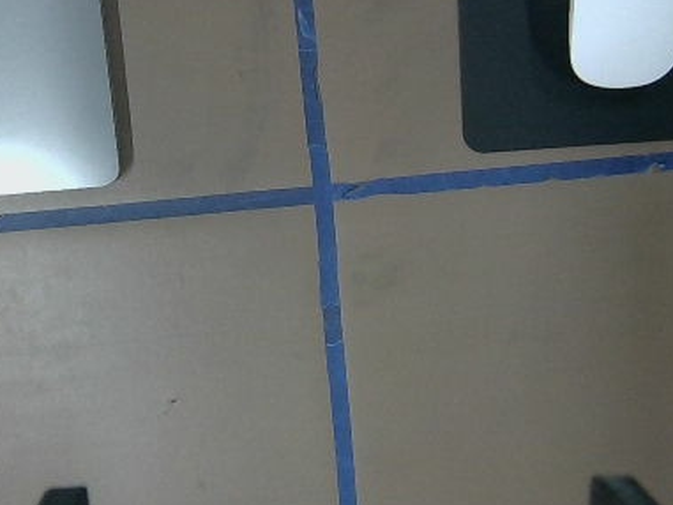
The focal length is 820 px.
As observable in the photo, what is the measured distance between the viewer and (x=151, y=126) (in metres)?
0.43

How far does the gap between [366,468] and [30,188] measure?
243 millimetres

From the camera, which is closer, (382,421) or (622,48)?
(622,48)

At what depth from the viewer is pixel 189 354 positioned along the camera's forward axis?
1.503 ft

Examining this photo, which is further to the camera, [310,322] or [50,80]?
[310,322]

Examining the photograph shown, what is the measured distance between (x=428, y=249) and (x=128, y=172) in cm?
16.8

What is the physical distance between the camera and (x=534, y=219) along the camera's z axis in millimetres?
453

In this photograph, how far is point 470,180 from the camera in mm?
446

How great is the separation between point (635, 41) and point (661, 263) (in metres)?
0.12

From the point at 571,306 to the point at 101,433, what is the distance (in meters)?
0.27

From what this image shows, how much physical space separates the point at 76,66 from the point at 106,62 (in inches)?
0.62

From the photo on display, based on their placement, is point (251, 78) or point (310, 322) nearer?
point (251, 78)

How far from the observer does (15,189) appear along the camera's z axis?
427 millimetres

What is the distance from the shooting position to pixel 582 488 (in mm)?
486

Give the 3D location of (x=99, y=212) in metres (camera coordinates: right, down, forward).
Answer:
(-0.129, -0.021, 0.439)

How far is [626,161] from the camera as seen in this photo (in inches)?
17.65

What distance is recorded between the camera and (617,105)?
1.450 ft

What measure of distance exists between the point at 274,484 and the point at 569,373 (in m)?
0.18

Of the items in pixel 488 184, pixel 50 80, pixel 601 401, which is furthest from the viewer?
pixel 601 401

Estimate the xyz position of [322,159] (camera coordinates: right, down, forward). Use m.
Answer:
(-0.008, -0.050, 0.440)

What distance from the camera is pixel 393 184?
17.50 inches

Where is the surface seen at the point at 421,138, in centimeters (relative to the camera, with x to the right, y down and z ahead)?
(4.5, -6.1, 44.0)

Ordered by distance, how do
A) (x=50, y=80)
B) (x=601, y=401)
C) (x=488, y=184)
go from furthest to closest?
(x=601, y=401) → (x=488, y=184) → (x=50, y=80)
